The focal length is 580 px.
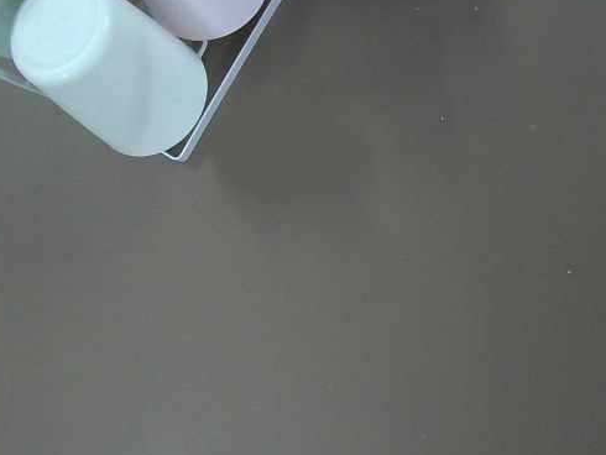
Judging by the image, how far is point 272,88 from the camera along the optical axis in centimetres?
41.5

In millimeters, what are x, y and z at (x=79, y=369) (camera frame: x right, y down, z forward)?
(-171, 109, 441)

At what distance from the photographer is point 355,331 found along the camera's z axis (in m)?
0.41

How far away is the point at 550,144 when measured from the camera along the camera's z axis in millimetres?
388

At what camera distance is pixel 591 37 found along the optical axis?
0.38 metres

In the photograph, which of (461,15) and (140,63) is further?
(461,15)

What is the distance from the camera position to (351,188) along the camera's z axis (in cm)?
40.8

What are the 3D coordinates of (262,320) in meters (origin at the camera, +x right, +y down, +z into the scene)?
(-0.029, 0.068, 0.420)

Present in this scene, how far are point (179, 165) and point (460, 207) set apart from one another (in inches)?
8.06

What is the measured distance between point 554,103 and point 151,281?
31.2 cm

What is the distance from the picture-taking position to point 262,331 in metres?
0.42

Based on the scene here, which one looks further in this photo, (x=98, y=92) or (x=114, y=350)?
(x=114, y=350)

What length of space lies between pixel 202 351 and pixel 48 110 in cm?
21.8

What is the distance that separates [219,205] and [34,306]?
6.59 inches

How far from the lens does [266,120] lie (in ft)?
1.36

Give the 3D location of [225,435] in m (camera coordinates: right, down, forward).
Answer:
(-0.057, 0.154, 0.425)

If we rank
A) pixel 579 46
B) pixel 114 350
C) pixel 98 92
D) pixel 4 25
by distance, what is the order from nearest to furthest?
pixel 98 92 < pixel 4 25 < pixel 579 46 < pixel 114 350

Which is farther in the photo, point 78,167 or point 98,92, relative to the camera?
point 78,167

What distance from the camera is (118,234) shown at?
0.43 metres

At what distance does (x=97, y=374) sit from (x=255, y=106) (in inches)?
9.25

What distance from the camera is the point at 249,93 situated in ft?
1.37

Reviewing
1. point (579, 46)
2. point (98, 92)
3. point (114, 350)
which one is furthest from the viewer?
point (114, 350)

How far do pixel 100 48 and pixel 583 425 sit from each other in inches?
14.86
